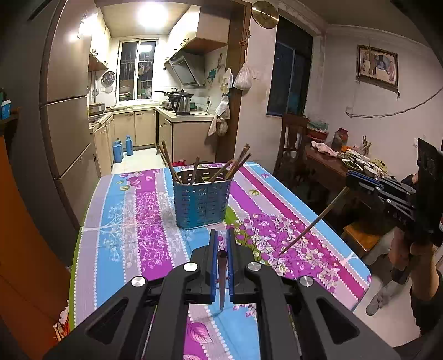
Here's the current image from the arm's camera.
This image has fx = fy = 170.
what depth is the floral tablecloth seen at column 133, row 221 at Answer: Estimated at 45 centimeters.
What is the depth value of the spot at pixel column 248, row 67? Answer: 130 centimeters, roughly.
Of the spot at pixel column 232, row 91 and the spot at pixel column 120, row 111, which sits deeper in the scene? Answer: That would be the spot at pixel column 120, row 111.
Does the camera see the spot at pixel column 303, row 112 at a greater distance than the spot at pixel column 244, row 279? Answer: yep
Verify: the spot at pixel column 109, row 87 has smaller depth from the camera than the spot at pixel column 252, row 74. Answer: nope
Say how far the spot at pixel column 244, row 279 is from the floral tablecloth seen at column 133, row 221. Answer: Around 46 centimeters.
